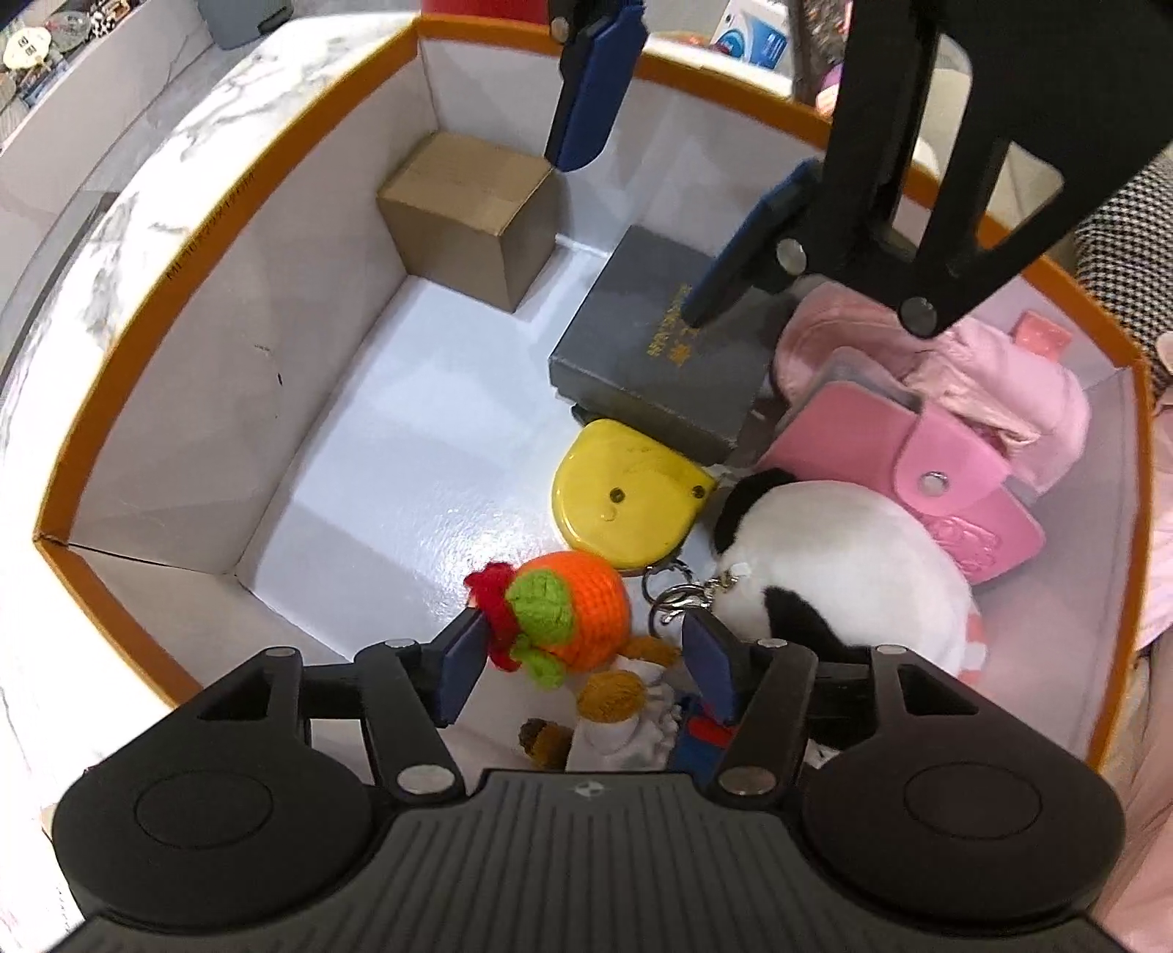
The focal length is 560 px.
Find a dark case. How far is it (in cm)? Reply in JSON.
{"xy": [660, 352], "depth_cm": 17.5}
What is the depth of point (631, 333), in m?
0.18
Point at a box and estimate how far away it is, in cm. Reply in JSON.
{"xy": [147, 322], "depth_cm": 10.1}
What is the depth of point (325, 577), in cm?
18.4
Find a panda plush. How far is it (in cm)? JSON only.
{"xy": [836, 572], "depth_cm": 12.4}
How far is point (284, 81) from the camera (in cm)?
26.1
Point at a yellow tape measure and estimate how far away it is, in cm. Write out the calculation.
Pixel: (627, 499)
Edges: (559, 463), (686, 535)
Apparent size = √((686 - 559)² + (535 - 463)²) = 146 px
Real size ≈ 4.7 cm
Distance = focal length × real size / apparent size = 560 × 4.7 / 146 = 18.0 cm
